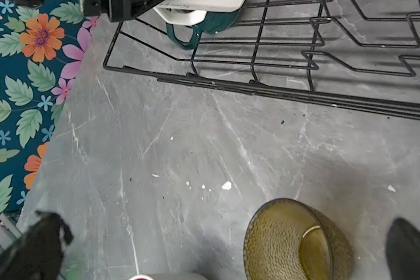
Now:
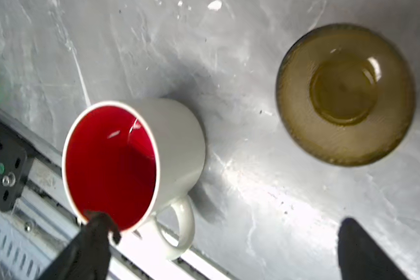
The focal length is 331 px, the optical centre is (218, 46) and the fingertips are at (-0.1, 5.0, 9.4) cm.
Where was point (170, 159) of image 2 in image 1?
out of view
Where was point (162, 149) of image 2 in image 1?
out of view
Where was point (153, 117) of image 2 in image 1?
out of view
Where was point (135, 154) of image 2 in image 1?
out of view
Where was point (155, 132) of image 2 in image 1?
out of view
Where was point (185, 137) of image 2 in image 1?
out of view
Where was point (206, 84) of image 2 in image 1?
[224, 257]
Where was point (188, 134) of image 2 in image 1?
out of view
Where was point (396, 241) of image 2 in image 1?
out of view
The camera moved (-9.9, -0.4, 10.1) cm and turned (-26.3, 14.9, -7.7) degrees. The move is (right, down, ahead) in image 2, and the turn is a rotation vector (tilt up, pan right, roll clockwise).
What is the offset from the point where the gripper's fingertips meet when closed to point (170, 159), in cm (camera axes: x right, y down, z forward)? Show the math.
In image 1: out of view, so can't triangulate
Depth by eye ≈ 22.5 cm
Right of the camera ≈ -3.3 cm
Down from the camera ≈ 7.2 cm
Offset = (right, down, depth) - fingertips = (-3.3, 7.2, 22.5) - (-0.1, 5.0, 9.4) = (-3.2, 2.2, 13.1) cm
Would the fingertips close on that exact spot? no
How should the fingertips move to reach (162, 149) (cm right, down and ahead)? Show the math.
In image 1: out of view, so can't triangulate
Depth by eye ≈ 22.0 cm
Right of the camera ≈ -3.7 cm
Down from the camera ≈ 6.4 cm
Offset = (right, down, depth) - fingertips = (-3.7, 6.4, 22.0) - (-0.1, 5.0, 9.4) = (-3.6, 1.4, 12.6) cm
Would the fingertips close on that exact spot? no
